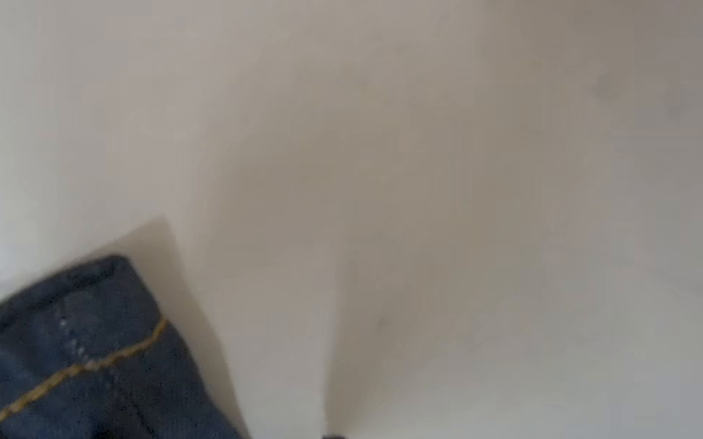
1. Based on this photo, what's the distance between the surface at (524, 210) and the surface at (276, 135)? Round it.
Approx. 5 centimeters
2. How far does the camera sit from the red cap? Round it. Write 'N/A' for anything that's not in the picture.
N/A
3. Tell me the distance from the viewpoint to the surface at (341, 21). Round it.
Approx. 8 centimeters
4. For this image, determine the depth of the hem. Round it. Write 'N/A' for anything that's not in the picture.
Approx. 8 centimeters
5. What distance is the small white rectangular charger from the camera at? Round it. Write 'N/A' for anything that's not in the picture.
N/A
